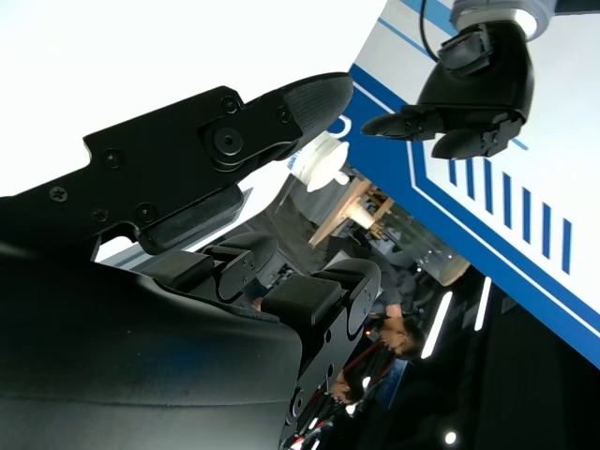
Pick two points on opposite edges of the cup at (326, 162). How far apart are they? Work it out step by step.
True span ≈ 8.7 cm
Edges: (302, 181), (348, 147)
Span in the image = sqrt((348 - 302)^2 + (181 - 147)^2) = 57 px
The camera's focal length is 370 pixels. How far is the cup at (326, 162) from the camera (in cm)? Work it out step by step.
Distance from the camera = focal length * true span / span in the image = 370 * 8.7 / 57 = 56.5 cm
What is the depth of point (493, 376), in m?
3.602
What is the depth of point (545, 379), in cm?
310.8
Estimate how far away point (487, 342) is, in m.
4.132
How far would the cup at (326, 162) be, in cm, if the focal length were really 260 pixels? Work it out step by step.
Distance from the camera = focal length * true span / span in the image = 260 * 8.7 / 57 = 39.7 cm
